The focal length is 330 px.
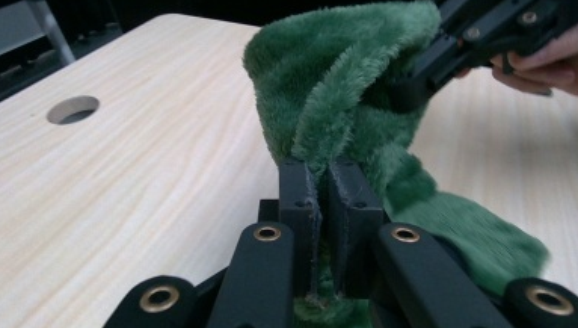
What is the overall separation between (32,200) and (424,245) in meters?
0.290

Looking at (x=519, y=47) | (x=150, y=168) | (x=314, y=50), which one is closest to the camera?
(x=314, y=50)

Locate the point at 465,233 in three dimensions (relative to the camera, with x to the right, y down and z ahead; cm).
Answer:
(11.0, 4.3, 20.5)

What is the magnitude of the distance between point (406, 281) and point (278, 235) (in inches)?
1.05

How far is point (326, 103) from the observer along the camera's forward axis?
0.313 feet

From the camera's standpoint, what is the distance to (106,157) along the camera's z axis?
281 mm

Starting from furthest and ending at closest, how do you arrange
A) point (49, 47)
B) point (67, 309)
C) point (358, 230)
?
1. point (49, 47)
2. point (67, 309)
3. point (358, 230)

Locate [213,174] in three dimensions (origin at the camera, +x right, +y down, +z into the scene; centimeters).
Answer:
(-6.1, 0.9, 26.6)

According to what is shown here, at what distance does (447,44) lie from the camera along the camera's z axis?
0.164 meters

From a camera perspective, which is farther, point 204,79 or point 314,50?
point 204,79

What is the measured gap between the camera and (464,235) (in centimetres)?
20.4

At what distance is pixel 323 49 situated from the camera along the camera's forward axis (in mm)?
104

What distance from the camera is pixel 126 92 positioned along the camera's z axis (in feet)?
1.156

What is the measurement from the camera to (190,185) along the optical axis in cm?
25.8

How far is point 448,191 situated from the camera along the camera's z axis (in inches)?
9.89

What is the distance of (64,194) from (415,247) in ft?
0.900

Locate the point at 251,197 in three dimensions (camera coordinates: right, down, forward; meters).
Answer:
(-0.029, 0.025, 0.249)

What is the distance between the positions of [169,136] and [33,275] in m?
0.144

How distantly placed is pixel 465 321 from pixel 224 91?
1.095ft

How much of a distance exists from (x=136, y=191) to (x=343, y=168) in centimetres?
20.8

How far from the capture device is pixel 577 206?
24.0 cm

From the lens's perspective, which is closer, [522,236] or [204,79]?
[522,236]

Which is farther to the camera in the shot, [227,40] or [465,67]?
[227,40]
